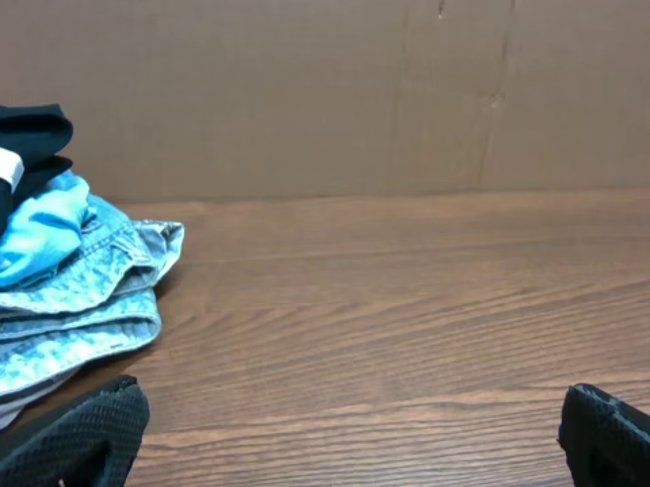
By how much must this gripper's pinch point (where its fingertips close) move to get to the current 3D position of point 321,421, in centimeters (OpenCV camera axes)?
(-0.8, 8.7, 20.4)

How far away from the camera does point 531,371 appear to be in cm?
33.7

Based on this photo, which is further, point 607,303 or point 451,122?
point 451,122

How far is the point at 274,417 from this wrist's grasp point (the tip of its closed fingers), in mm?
227

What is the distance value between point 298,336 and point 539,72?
1.653 ft

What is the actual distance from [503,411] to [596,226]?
38.7 cm

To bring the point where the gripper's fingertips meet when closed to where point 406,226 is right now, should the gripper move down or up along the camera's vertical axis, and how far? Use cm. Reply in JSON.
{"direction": "up", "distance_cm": 5.6}

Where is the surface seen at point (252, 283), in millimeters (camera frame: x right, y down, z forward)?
(-71, 40, 444)

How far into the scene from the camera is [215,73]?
54.6 cm

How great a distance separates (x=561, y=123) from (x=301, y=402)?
0.572 m

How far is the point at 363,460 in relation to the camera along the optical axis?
0.893 feet

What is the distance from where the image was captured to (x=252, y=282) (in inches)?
17.57

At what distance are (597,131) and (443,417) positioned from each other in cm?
56.9

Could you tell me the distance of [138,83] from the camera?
0.543 metres

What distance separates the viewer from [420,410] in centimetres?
30.6

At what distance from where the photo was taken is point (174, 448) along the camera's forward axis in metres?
0.281

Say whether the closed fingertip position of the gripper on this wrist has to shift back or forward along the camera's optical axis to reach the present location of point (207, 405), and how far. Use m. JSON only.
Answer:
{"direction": "forward", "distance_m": 0.216}

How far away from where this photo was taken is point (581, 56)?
59.0cm

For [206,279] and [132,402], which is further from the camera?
[206,279]

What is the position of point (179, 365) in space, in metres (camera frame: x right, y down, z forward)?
(-0.111, 0.094, 0.344)

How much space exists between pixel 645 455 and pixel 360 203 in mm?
565

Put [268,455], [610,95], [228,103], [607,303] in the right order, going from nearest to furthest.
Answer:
[268,455] → [607,303] → [228,103] → [610,95]

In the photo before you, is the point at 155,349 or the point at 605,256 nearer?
the point at 155,349

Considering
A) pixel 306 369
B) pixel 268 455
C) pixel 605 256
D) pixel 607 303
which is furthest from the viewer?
pixel 605 256

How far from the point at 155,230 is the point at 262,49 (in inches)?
10.61

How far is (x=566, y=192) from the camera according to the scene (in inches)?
26.62

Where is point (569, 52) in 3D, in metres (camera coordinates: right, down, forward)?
(0.340, -0.267, 0.586)
